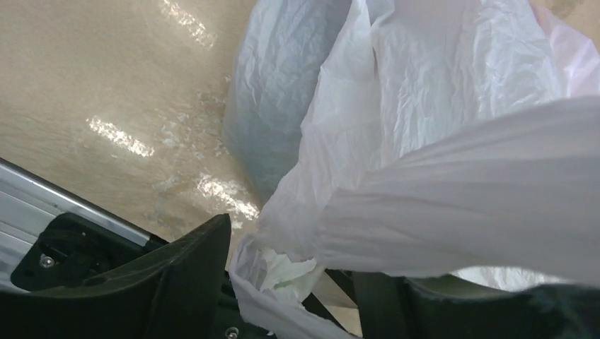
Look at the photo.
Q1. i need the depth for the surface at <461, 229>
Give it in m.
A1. 0.075 m

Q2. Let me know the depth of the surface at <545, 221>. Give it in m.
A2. 0.065 m

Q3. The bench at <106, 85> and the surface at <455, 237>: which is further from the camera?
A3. the bench at <106, 85>

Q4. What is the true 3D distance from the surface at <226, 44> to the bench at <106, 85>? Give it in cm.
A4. 9.3 cm

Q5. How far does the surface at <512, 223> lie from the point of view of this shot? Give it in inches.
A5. 2.7 in

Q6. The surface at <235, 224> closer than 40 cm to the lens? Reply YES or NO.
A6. YES

